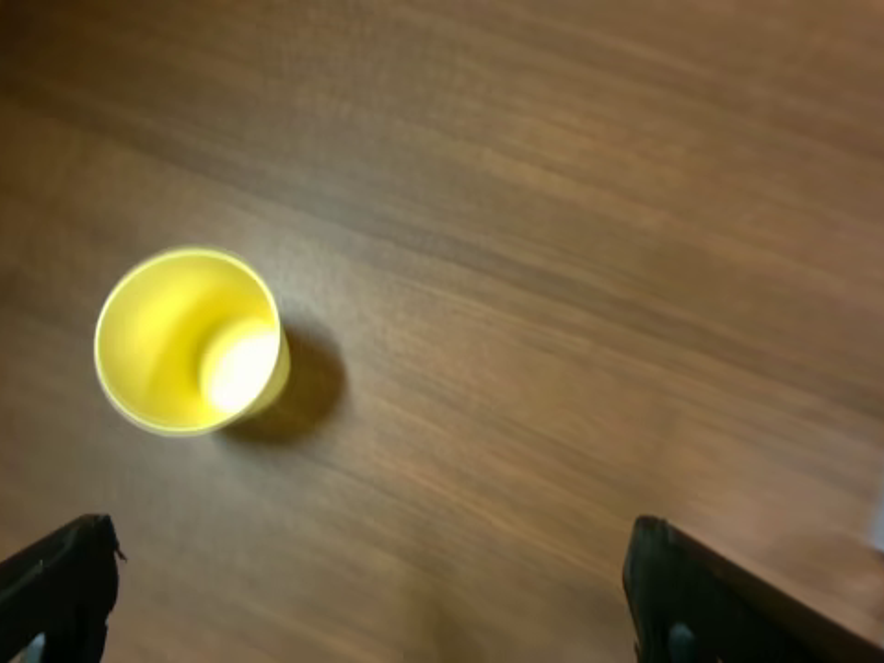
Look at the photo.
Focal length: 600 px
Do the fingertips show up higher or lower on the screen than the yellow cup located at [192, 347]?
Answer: lower
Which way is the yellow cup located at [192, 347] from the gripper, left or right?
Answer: left
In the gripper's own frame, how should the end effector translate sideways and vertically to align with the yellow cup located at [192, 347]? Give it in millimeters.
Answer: 98 to the left and 76 down
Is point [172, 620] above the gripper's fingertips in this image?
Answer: no
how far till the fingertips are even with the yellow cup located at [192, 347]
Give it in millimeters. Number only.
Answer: 215
